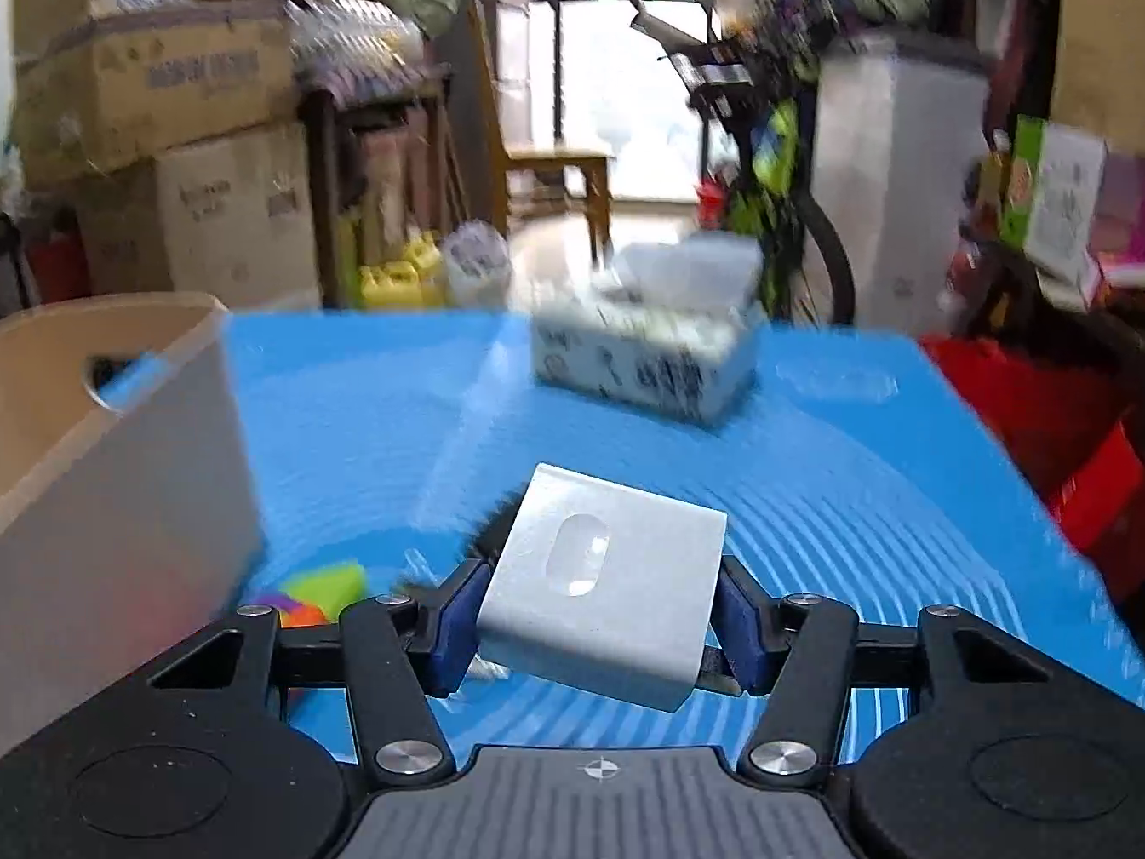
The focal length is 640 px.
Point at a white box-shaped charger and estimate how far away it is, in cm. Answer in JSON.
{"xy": [604, 586], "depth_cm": 11.5}
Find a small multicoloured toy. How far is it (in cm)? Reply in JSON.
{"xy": [319, 591], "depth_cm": 23.3}
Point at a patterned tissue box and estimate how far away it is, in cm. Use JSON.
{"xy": [647, 357], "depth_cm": 37.4}
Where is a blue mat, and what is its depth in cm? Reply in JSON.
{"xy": [860, 476], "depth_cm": 33.1}
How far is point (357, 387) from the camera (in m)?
0.41
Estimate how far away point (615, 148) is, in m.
2.85
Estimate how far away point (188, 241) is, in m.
0.79
